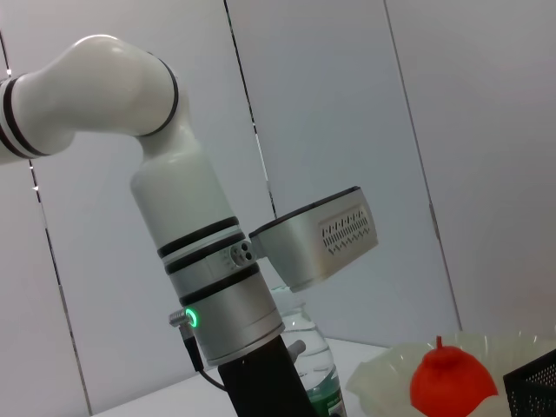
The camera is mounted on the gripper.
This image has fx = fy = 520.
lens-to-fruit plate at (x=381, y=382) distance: 22.8 inches
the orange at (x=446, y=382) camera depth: 20.4 inches
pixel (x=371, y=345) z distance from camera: 34.2 inches
